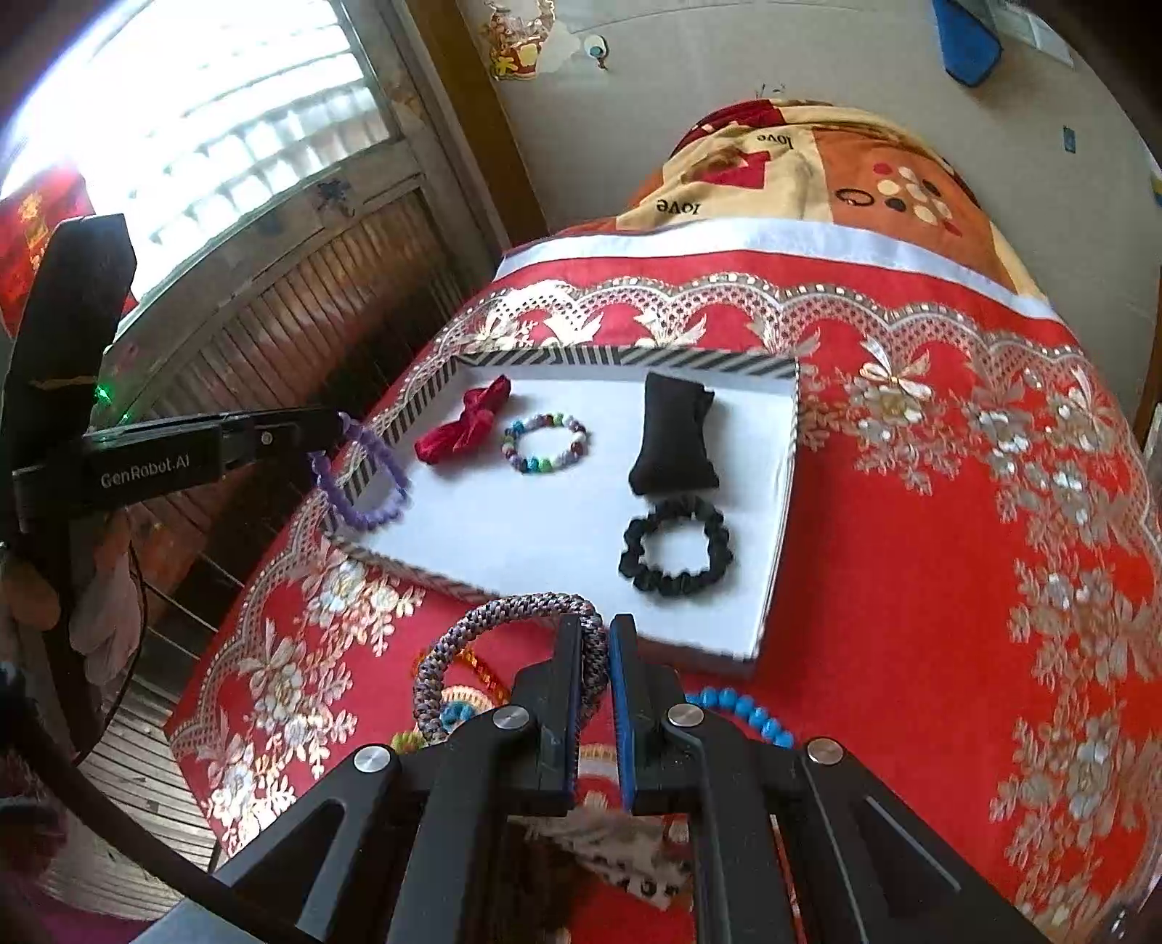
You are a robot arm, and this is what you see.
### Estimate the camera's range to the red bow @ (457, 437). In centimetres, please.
35.5 cm.

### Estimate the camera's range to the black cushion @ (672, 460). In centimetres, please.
27.0 cm.

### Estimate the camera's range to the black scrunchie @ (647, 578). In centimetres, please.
24.0 cm.

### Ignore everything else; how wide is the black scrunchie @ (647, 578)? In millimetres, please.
63 mm.

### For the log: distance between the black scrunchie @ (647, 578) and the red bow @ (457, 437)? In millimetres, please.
205 mm.

